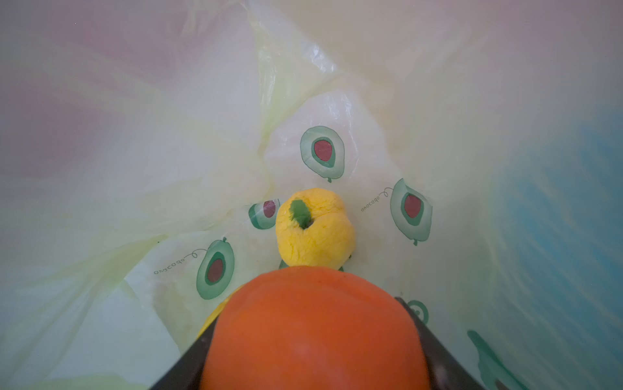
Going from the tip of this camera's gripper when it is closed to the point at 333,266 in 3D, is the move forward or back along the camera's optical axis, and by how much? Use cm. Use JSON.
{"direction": "forward", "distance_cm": 6.7}

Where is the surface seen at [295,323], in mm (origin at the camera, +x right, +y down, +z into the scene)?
(-6, 39, 66)

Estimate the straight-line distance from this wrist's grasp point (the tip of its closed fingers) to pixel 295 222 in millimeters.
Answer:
76

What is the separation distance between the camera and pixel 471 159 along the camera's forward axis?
213 mm

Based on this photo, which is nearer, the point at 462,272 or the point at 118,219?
the point at 462,272

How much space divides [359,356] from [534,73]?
13.04 inches

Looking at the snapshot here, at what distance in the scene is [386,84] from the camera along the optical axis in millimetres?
280

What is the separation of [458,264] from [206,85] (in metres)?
0.422

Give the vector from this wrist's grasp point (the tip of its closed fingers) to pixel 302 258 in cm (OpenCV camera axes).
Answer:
(-0.7, -0.2, 6.1)

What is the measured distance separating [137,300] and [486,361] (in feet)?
1.040

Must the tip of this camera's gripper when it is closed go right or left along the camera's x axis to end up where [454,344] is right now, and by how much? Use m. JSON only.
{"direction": "right", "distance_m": 0.102}

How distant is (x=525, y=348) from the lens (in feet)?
0.491

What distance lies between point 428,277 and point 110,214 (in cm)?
38.8

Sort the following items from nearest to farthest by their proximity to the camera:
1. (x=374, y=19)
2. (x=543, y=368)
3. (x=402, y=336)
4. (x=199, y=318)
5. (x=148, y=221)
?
1. (x=402, y=336)
2. (x=543, y=368)
3. (x=199, y=318)
4. (x=148, y=221)
5. (x=374, y=19)

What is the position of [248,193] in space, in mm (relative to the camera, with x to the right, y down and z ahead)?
(-78, 8, 256)

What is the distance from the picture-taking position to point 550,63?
9.44 inches

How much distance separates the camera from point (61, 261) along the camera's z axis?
10.89 inches

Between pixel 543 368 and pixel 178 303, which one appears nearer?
pixel 543 368

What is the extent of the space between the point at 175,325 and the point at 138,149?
0.859ft

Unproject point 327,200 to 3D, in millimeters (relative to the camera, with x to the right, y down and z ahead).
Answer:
(10, 11, 174)

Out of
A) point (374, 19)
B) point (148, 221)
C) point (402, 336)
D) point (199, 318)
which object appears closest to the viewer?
point (402, 336)

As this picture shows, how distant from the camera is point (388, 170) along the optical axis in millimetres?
228

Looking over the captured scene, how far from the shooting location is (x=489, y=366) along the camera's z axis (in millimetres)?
149

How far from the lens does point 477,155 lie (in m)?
0.213

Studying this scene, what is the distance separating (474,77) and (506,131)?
3.06 inches

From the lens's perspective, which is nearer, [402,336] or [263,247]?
[402,336]

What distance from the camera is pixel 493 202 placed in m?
0.192
